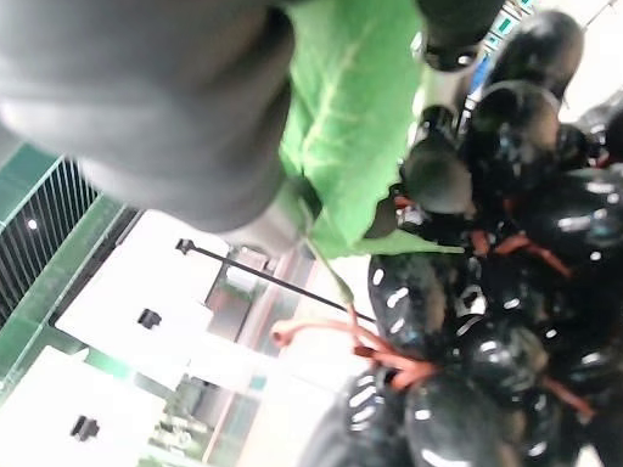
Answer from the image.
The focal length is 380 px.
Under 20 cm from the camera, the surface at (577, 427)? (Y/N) Y
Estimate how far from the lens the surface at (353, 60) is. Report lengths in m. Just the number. 0.076
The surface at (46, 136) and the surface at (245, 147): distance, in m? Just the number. 0.025
